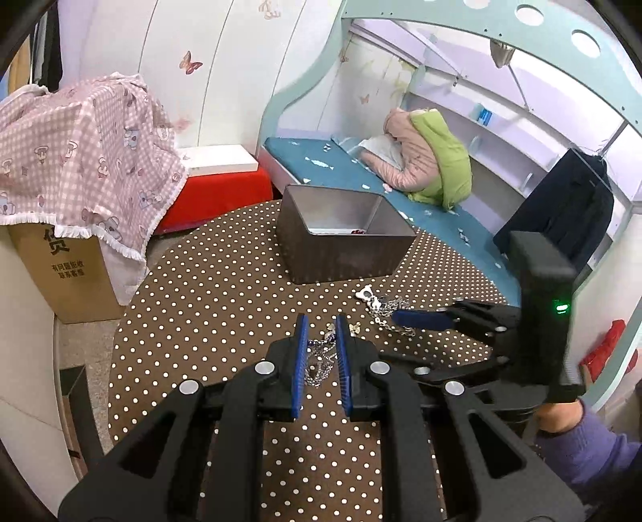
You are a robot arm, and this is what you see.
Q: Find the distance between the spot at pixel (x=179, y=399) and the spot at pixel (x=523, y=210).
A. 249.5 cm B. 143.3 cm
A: B
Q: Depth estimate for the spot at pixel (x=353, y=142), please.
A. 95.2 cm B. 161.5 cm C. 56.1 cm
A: B
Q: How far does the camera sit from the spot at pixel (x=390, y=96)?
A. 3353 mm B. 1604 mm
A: B
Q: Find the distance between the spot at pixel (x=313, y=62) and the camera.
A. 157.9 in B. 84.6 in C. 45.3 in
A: C
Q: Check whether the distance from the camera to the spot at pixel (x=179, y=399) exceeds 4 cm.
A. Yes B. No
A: A
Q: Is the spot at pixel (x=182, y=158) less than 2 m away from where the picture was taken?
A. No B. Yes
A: B
